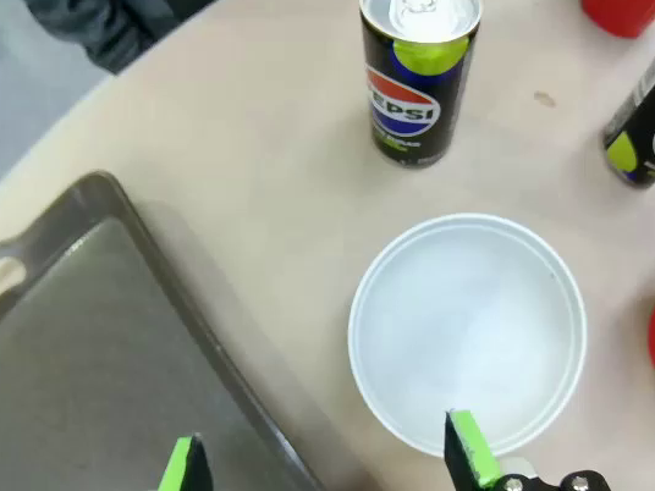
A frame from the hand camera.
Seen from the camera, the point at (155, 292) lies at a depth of 9 inches.
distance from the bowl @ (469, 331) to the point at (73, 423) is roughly 9 inches
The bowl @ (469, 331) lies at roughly 9 inches from the camera.
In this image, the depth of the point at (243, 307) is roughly 9 inches.
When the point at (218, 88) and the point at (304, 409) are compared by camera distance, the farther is the point at (218, 88).
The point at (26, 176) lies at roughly 10 inches from the camera.
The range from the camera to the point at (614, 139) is 10 inches.
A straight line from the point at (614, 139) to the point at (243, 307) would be 10 inches long.
